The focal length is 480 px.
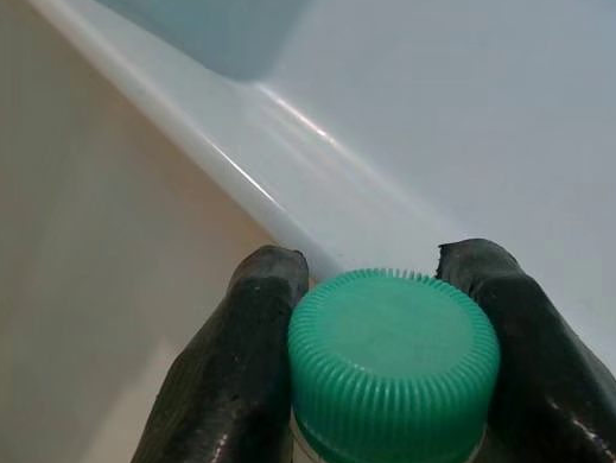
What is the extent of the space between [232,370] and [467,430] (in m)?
0.031

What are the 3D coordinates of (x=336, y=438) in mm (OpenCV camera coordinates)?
(4, 27, 62)

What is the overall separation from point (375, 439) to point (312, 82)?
5.47 inches

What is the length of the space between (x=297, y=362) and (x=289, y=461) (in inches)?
0.58

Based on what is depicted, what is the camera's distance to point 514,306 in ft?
0.221

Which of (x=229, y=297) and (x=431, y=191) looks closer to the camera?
(x=229, y=297)

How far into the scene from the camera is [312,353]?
64 millimetres

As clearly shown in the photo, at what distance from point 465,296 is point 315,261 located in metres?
0.049

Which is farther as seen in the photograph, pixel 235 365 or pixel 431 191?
pixel 431 191

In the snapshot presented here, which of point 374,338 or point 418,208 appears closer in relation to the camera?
point 374,338

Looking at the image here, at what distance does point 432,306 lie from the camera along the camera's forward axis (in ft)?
0.228

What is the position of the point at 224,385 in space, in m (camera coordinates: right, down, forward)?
(-0.010, 0.019, 0.059)

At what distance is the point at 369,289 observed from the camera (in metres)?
0.073

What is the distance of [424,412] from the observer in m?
0.058

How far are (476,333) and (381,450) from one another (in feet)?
0.068

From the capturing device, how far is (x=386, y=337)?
0.065m

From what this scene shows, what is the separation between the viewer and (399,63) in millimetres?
153

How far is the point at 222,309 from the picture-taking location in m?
0.072

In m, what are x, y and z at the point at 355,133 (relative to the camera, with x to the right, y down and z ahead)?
(0.016, -0.034, 0.164)

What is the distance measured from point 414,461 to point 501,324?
2.2 cm

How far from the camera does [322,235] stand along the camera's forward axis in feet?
0.398
